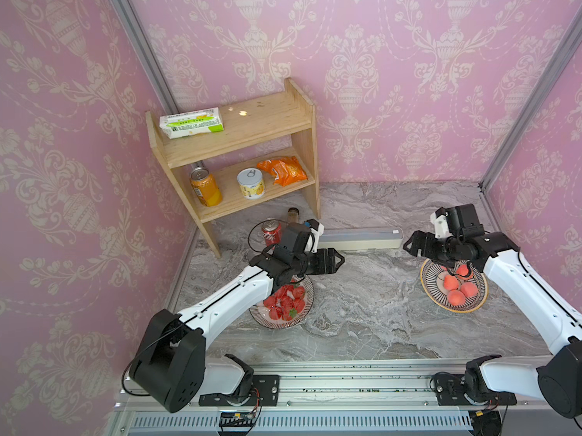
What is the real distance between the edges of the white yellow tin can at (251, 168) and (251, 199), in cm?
9.7
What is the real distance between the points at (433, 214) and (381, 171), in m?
0.466
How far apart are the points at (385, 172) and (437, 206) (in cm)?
25.3
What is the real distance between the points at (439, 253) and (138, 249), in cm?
83.0
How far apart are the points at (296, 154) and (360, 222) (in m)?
0.353
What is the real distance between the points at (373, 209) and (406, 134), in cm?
31.1
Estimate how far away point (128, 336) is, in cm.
79.0
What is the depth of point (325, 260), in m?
0.732
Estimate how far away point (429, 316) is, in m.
0.878
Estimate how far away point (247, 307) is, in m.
0.542
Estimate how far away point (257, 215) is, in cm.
114.5
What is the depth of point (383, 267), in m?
0.982
